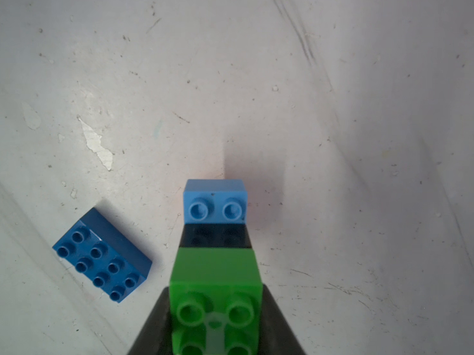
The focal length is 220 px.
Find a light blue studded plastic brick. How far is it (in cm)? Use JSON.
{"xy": [215, 199], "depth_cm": 10.5}
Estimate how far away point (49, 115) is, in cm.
15.0
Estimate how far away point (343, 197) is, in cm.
17.0
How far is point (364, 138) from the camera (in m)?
0.16
